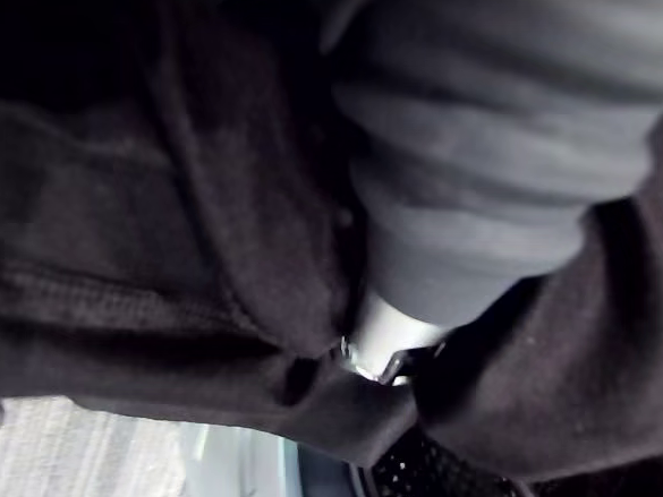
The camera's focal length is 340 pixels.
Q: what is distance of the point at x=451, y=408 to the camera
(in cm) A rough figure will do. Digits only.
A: 8
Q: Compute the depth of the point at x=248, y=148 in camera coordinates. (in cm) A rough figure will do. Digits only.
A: 8
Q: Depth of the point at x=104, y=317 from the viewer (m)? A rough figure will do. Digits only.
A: 0.09
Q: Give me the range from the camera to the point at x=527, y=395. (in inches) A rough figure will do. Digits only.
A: 3
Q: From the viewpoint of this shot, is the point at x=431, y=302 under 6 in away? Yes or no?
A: Yes.
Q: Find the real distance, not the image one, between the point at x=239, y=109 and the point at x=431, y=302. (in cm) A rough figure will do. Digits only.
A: 6
